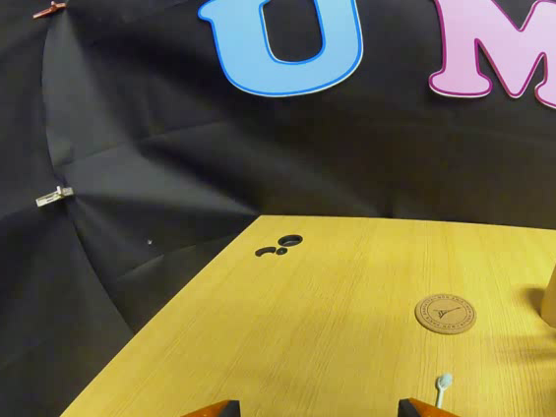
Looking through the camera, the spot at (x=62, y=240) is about 63.2 cm away.
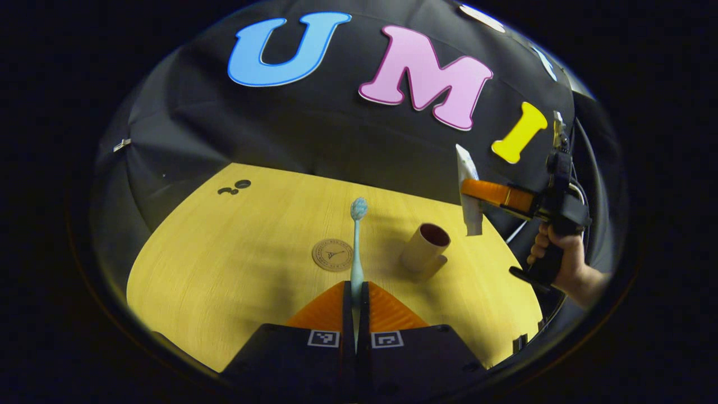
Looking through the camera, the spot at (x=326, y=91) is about 36.6 cm away.
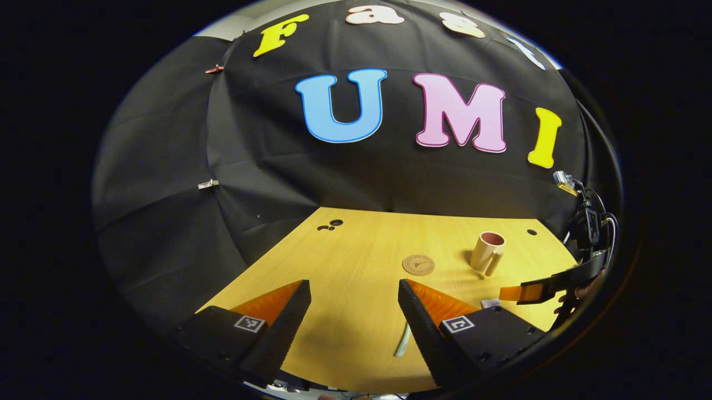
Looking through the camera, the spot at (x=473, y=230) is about 56.2 cm away.
